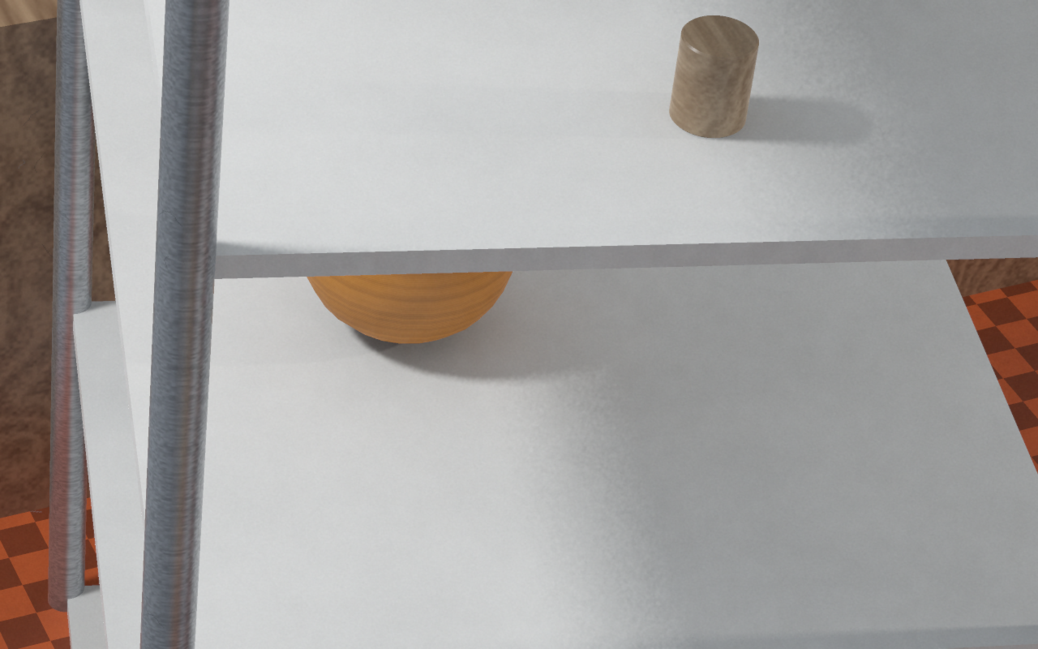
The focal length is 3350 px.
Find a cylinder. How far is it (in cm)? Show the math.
Position in the image: (714, 76)
Edges: (703, 136), (723, 16)
Apparent span = √((723 − 703)² + (136 − 16)²) = 122 px
Real span ≈ 2.9 cm
Depth = focal length × real span / apparent span = 3350 × 2.9 / 122 = 79.6 cm
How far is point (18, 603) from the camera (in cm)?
123.2
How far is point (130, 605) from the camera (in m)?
1.035
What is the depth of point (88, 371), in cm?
112.0
